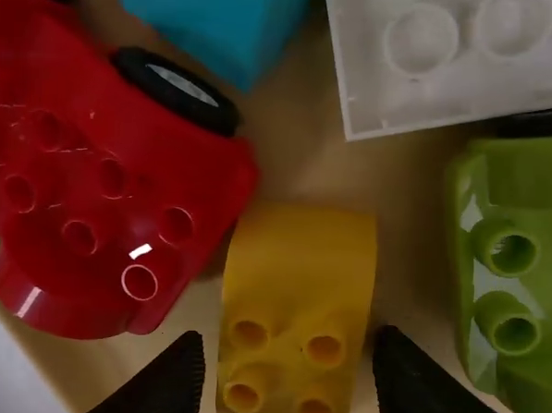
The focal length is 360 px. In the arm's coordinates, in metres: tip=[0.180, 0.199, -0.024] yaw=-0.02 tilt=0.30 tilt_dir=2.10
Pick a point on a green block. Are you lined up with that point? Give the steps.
Green block: pixel (530, 261)
Where the gripper would land: (289, 348)
Gap right in the image: about 0.047 m
Gap up in the image: about 0.032 m
Image right, in the arm's axes = (cos(yaw), sin(yaw)) = (cos(-0.02), sin(-0.02)) = (1.000, -0.020)
Image up, in the arm's axes = (-sin(yaw), cos(yaw)) = (0.020, 1.000)
Move = gap right * image right + gap up * image up = 0.047 * (1.000, -0.020) + 0.032 * (0.020, 1.000) = (0.048, 0.031) m
Goal = tip + move = (0.180, 0.199) + (0.048, 0.031) = (0.228, 0.230) m
Distance to move = sqrt(0.048^2 + 0.031^2) = 0.057 m
Lined up (within 0.02 m)? 0.057 >= 0.02, so no
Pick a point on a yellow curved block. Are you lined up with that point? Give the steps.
Yellow curved block: pixel (299, 271)
Where the gripper would land: (289, 348)
Gap right in the image: about 0.004 m
Gap up in the image: about 0.026 m
Image right, in the arm's axes = (cos(yaw), sin(yaw)) = (cos(-0.02), sin(-0.02)) = (1.000, -0.020)
Image up, in the arm's axes = (-sin(yaw), cos(yaw)) = (0.020, 1.000)
Move = gap right * image right + gap up * image up = 0.004 * (1.000, -0.020) + 0.026 * (0.020, 1.000) = (0.005, 0.026) m
Goal = tip + move = (0.180, 0.199) + (0.005, 0.026) = (0.185, 0.225) m
Distance to move = sqrt(0.005^2 + 0.026^2) = 0.026 m
Lined up (within 0.02 m)? 0.026 >= 0.02, so no
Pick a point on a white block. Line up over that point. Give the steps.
White block: pixel (447, 57)
Where the gripper would land: (289, 348)
Gap right in the image: about 0.030 m
Gap up in the image: about 0.066 m
Image right, in the arm's axes = (cos(yaw), sin(yaw)) = (cos(-0.02), sin(-0.02)) = (1.000, -0.020)
Image up, in the arm's axes = (-sin(yaw), cos(yaw)) = (0.020, 1.000)
Move = gap right * image right + gap up * image up = 0.030 * (1.000, -0.020) + 0.066 * (0.020, 1.000) = (0.031, 0.065) m
Goal = tip + move = (0.180, 0.199) + (0.031, 0.065) = (0.211, 0.264) m
Distance to move = sqrt(0.031^2 + 0.065^2) = 0.072 m
Lined up before the move (within 0.02 m)? 0.072 >= 0.02, so no
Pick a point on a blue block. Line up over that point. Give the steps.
Blue block: pixel (235, 30)
Where the gripper would land: (289, 348)
Gap right in the image: about -0.005 m
Gap up in the image: about 0.071 m
Image right, in the arm's axes = (cos(yaw), sin(yaw)) = (cos(-0.02), sin(-0.02)) = (1.000, -0.020)
Image up, in the arm's axes = (-sin(yaw), cos(yaw)) = (0.020, 1.000)
Move = gap right * image right + gap up * image up = -0.005 * (1.000, -0.020) + 0.071 * (0.020, 1.000) = (-0.004, 0.071) m
Goal = tip + move = (0.180, 0.199) + (-0.004, 0.071) = (0.176, 0.270) m
Distance to move = sqrt((-0.004)^2 + 0.071^2) = 0.071 m
Lined up before the move (within 0.02 m)? 0.071 >= 0.02, so no
